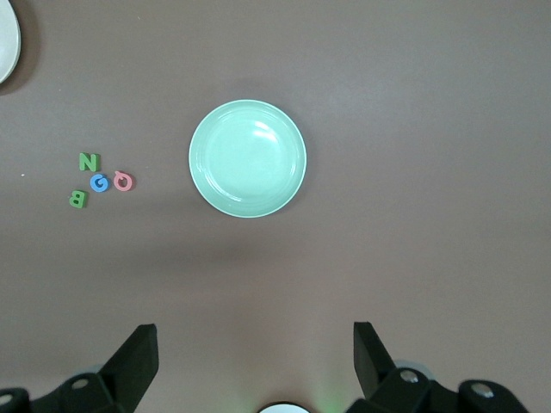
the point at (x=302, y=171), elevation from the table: 2.5 cm
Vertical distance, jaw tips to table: 44.0 cm
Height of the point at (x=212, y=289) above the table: 0.0 cm
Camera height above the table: 59.0 cm
